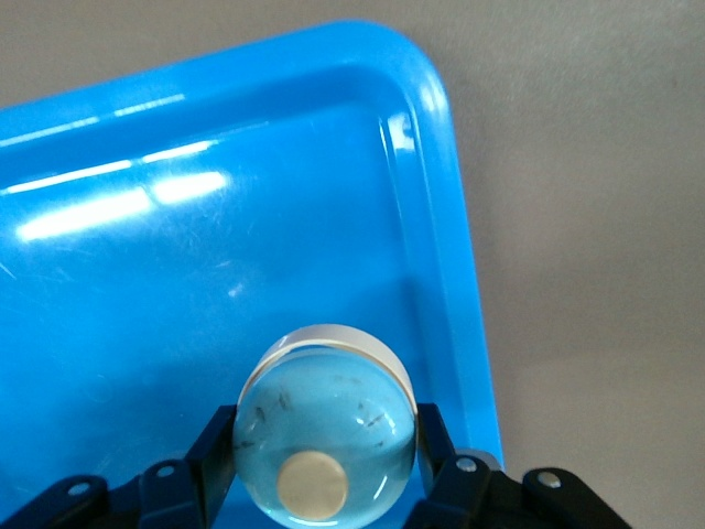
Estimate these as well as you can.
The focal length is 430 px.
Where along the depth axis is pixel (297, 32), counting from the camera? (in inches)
About 5.7 inches.
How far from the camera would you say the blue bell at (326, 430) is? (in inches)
About 4.7 inches.
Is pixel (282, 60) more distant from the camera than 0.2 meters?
No.
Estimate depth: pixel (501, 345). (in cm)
About 20.4 centimeters.
